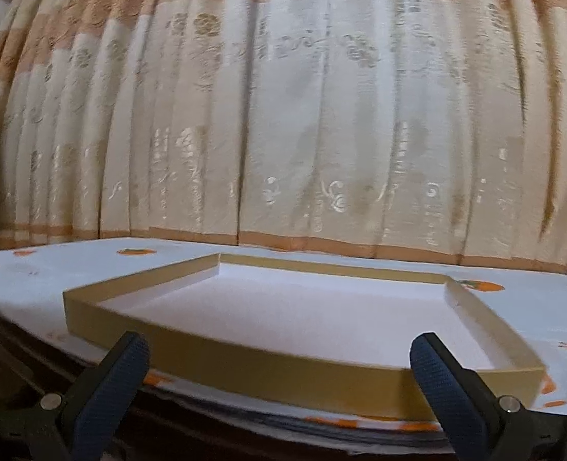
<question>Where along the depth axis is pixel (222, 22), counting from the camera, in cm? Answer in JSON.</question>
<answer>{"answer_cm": 69.2}</answer>
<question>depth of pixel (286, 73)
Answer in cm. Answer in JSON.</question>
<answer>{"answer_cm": 66.8}</answer>
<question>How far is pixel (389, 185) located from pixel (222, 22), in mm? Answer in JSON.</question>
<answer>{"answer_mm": 598}</answer>
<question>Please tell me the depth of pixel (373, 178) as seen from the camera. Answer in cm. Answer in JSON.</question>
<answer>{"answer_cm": 65.8}</answer>
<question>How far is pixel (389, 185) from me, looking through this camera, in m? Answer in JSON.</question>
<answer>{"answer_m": 0.644}</answer>
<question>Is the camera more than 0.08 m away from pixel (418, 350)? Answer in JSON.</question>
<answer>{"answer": true}</answer>
